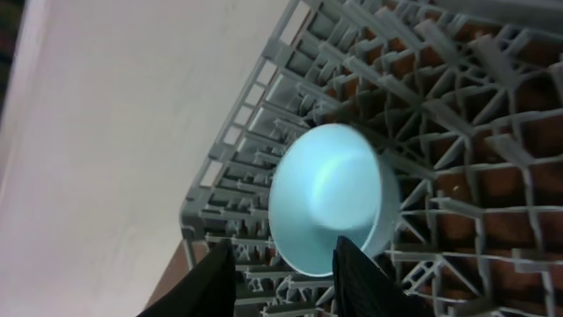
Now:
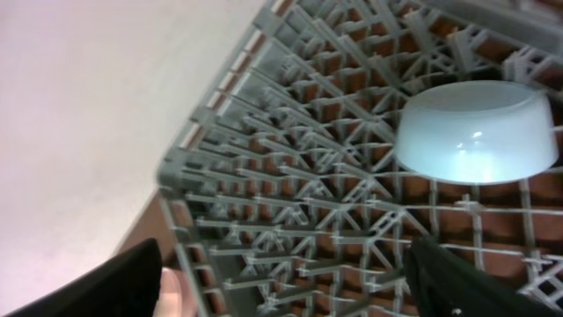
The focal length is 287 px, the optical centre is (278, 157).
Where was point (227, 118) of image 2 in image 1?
[245, 153]
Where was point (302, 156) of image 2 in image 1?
hidden
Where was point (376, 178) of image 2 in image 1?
[404, 216]
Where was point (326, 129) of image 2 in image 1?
hidden
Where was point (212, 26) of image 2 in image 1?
[227, 63]
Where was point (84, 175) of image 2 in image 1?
[117, 216]
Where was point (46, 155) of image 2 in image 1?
[81, 199]
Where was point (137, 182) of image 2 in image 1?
[168, 220]
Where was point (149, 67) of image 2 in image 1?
[170, 108]
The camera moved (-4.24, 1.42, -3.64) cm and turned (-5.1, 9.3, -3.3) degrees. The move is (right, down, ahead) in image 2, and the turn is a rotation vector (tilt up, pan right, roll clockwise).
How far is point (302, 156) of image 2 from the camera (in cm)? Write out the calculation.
Match in image 1: hidden, so can't triangulate
Depth by eye ≈ 42.9 cm
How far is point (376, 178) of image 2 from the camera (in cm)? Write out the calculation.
Match in image 1: (404, 216)
Lens distortion: small
With the camera's turn undone = (404, 216) rotated by (5.1, -9.3, 3.3) degrees = (348, 193)
Parallax in x = 348 - 376 = -28 px
Pixels from centre = 348 - 278 = 70 px
Depth = (focal length × move right - pixels from centre × move ahead) / parallax = (287 × (-4.24) - 70 × (-3.64)) / (-28) = (-1216.88 - (-254.8)) / (-28) = -962.08 / (-28) = 34.4 cm
